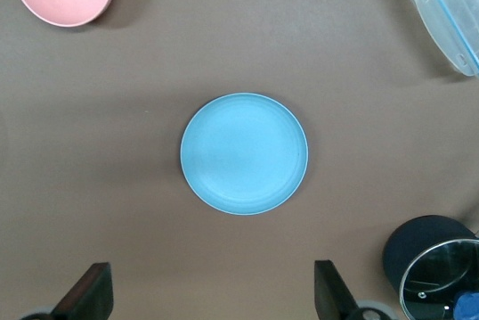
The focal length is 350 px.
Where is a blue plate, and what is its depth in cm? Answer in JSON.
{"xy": [244, 154], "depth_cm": 56.1}
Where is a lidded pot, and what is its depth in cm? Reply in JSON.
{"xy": [448, 273], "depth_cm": 55.5}
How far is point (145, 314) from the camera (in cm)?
64.3
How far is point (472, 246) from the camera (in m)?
0.523
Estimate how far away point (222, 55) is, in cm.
52.9
